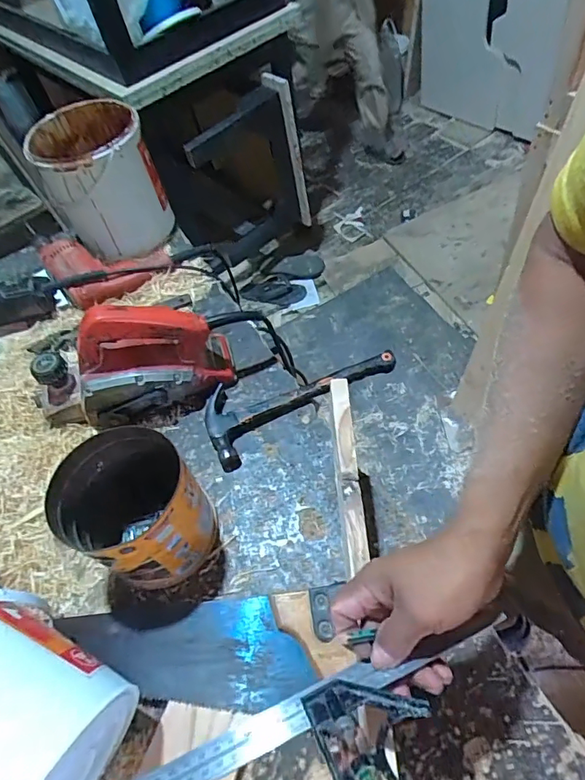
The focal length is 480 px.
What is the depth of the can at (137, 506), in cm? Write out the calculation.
Opposite edges: (84, 441), (178, 584)
Real span ≈ 18.5 cm
Apparent span = sqrt((178 - 84)^2 + (584 - 441)^2) = 171 px
Depth = focal length * real span / apparent span = 480 * 18.5 / 171 = 51.9 cm
